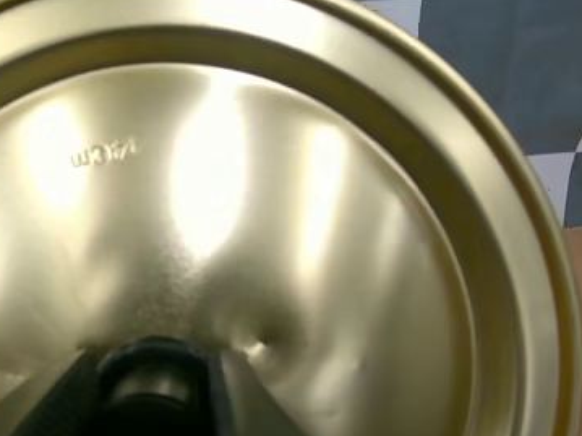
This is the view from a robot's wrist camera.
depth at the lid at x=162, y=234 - 14.4 cm
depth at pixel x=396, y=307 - 15.5 cm
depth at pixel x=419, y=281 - 15.6 cm
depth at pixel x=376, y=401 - 15.2 cm
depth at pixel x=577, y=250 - 60.5 cm
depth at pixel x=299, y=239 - 14.9 cm
